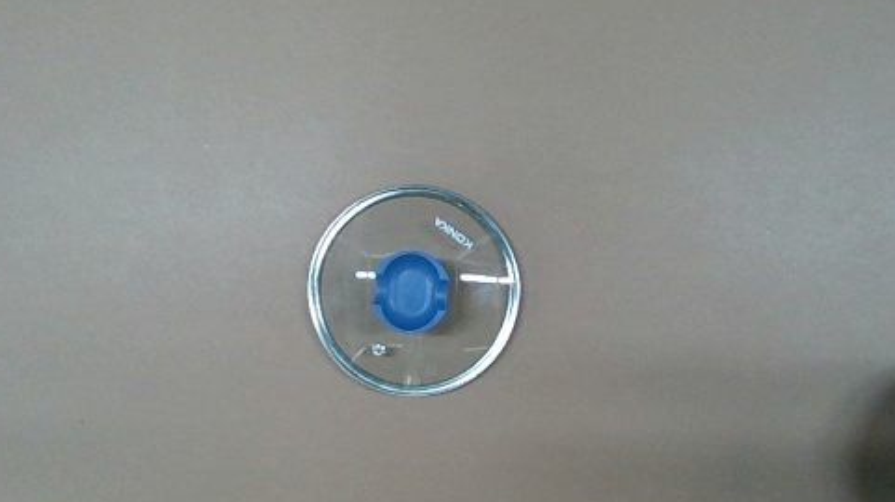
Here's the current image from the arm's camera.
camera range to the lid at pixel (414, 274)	53.8 cm
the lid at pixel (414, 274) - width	17.4 cm
